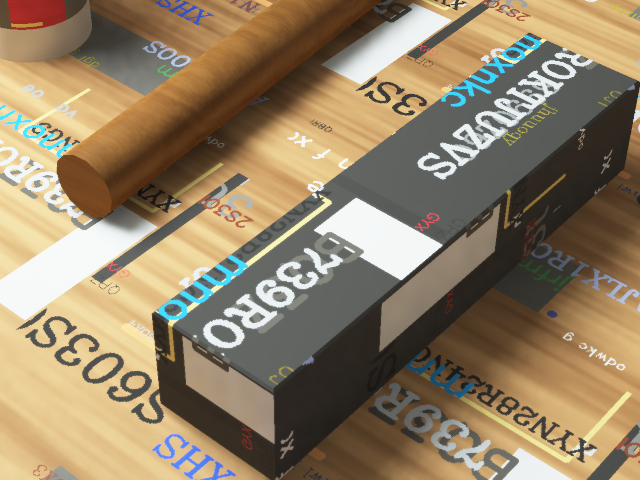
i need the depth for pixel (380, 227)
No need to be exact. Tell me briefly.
Close to 424 mm.
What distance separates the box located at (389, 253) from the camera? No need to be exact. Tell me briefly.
Roughly 416 mm.
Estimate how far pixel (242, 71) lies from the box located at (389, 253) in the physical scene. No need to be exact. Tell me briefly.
Straight line: 126 mm.
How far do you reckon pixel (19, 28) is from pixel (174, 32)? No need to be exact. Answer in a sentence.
They're about 62 mm apart.
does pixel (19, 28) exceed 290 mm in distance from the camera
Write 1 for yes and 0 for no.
1
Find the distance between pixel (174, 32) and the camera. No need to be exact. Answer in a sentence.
Pixel (174, 32) sits about 570 mm away.
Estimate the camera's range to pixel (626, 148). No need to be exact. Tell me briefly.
About 499 mm from the camera.
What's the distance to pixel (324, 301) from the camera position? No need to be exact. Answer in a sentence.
I'd estimate 401 mm.
